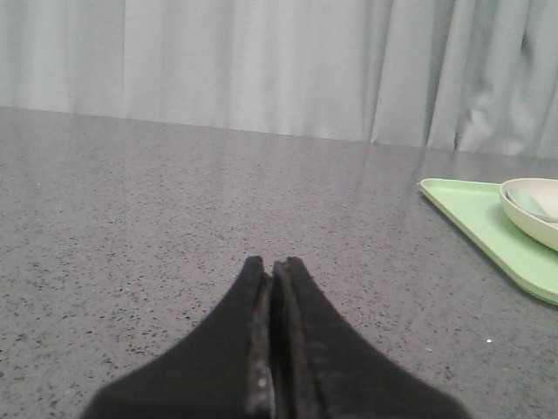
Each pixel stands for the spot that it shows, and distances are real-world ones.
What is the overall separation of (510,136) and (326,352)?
86.5 centimetres

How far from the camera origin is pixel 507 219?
46.9 centimetres

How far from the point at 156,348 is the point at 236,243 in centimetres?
13.3

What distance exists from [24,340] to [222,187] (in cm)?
27.2

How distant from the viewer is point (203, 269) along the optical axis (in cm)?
31.1

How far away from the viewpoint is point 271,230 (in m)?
0.383

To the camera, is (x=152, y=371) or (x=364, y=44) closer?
(x=152, y=371)

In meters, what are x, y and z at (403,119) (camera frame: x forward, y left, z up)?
(0.781, -0.225, 0.129)

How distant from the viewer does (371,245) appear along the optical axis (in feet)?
1.235

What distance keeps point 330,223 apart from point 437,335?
0.538ft

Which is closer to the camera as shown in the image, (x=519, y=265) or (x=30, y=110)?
(x=519, y=265)

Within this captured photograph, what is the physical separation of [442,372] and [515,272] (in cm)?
13.7

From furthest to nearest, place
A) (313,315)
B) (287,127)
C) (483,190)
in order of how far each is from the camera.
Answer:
(287,127), (483,190), (313,315)

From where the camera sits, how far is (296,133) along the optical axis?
784 mm

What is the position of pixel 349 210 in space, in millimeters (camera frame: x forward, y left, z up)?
(451, -73, -22)

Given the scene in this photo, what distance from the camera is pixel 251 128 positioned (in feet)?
2.538

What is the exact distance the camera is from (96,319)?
24.9 cm

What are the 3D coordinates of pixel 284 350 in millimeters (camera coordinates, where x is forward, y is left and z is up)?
(92, -1, -34)

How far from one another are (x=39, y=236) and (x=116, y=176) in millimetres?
150

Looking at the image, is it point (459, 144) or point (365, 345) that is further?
point (459, 144)

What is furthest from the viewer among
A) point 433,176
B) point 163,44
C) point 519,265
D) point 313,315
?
point 163,44

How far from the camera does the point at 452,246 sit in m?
0.395

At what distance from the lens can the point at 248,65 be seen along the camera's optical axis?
73.1cm
